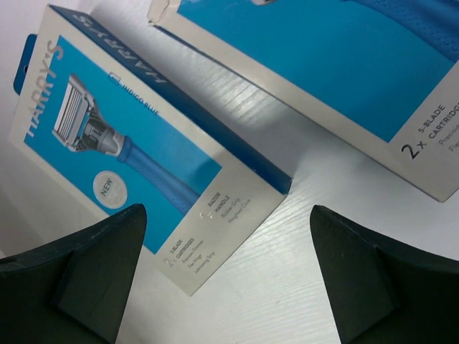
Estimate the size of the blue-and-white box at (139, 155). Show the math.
True size ≈ 20.7 cm
Endpoints: (21, 60), (244, 240)
Size in the image = sqrt((244 - 21)^2 + (240 - 60)^2) = 287 px
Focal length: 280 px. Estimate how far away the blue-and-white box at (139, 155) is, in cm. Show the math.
Distance = focal length * true size / size in the image = 280 * 20.7 / 287 = 20.2 cm
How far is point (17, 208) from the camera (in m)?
0.287
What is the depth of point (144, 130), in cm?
17.9
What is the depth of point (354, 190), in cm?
18.5
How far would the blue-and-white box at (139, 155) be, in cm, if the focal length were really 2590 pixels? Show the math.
Distance = focal length * true size / size in the image = 2590 * 20.7 / 287 = 186.8 cm
